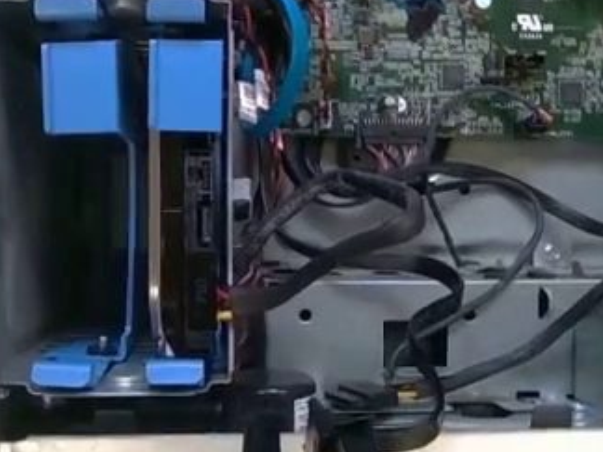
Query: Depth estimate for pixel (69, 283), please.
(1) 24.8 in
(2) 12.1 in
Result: 2
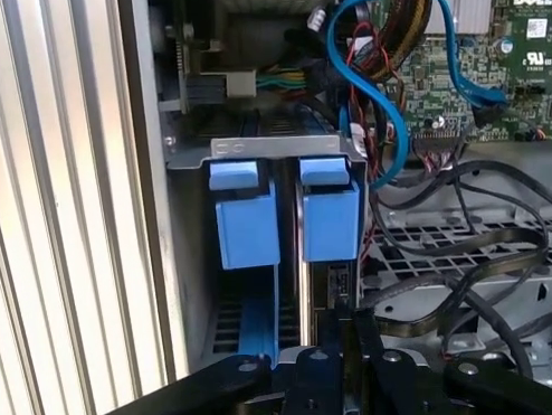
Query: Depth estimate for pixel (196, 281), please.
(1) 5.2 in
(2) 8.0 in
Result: 2
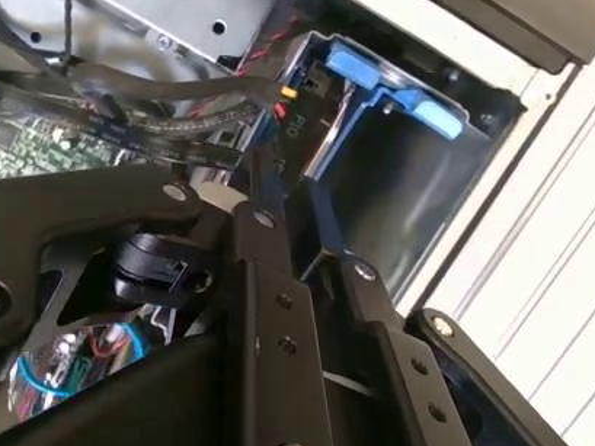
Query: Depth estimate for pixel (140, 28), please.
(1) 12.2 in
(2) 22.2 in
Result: 1
